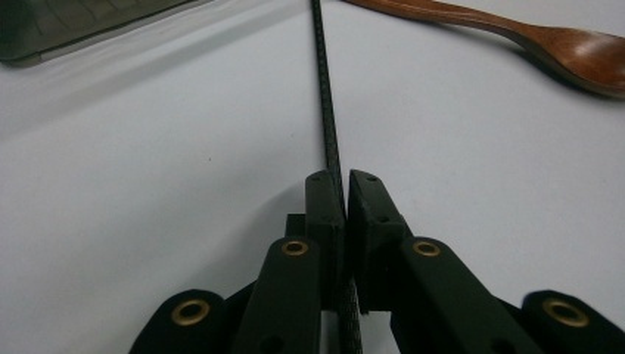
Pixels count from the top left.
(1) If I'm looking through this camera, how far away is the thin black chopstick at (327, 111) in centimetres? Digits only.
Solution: 13.6
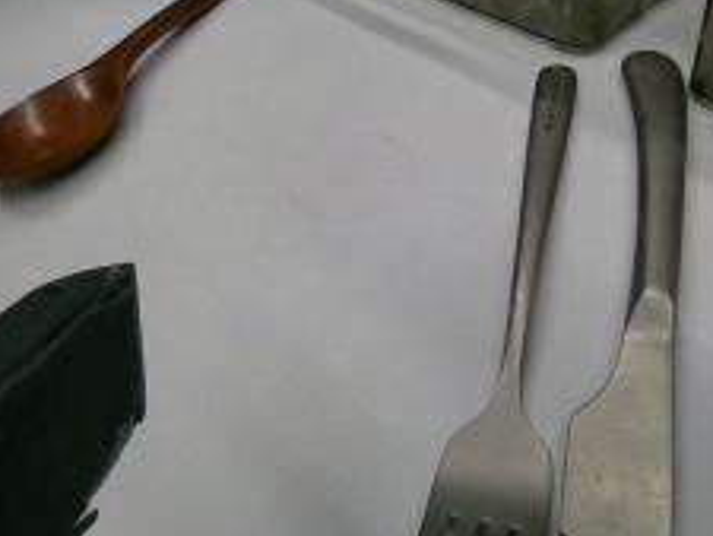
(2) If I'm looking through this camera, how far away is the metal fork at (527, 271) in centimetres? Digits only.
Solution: 17.2
